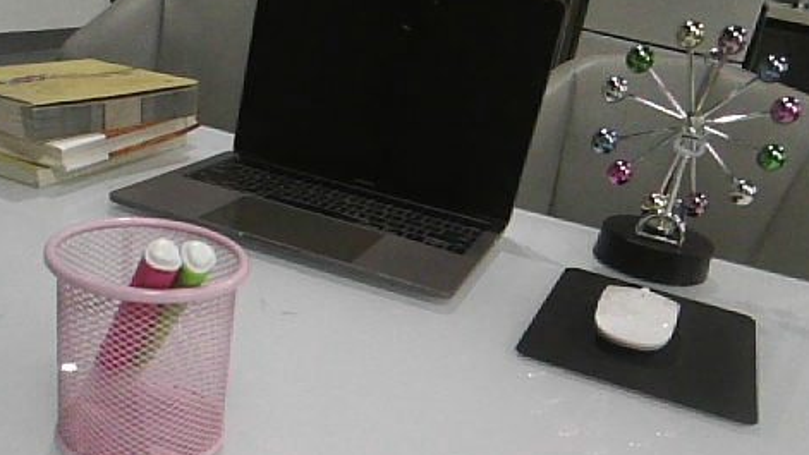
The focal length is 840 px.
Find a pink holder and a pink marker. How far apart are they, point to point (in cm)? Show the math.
Pink holder: at (143, 352), depth ≈ 36.9 cm
Pink marker: at (158, 266), depth ≈ 34.6 cm
Offset across the image ≈ 3.8 cm
Depth offset = 36.9 - 34.6 = 2.3 cm
Distance = sqrt(offset across the image^2 + depth offset^2) = sqrt(3.8^2 + 2.3^2) = 4.4 cm
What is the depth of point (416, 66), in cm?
80.4
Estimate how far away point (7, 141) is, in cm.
72.3
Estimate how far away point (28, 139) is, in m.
0.709
